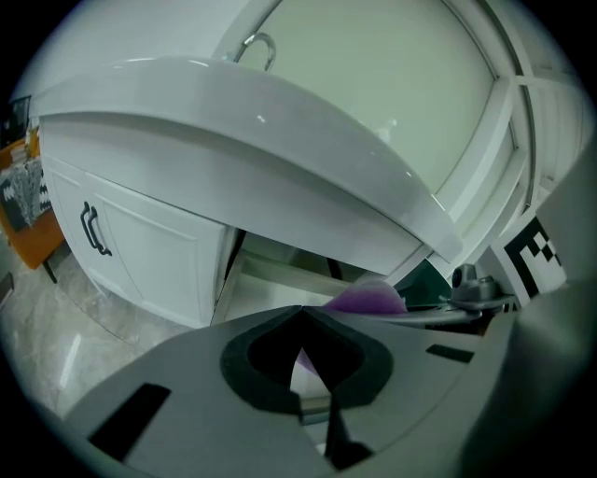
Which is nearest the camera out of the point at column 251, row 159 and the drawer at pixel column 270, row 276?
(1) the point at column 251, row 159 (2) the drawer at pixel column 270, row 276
(1)

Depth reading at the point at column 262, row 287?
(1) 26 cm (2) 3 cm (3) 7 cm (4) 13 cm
(1)

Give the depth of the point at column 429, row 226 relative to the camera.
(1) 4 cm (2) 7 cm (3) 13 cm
(3)

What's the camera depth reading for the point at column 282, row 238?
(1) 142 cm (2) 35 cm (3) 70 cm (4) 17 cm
(4)

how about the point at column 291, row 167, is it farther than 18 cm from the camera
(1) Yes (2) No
(2)

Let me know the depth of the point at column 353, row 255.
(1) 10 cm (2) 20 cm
(2)

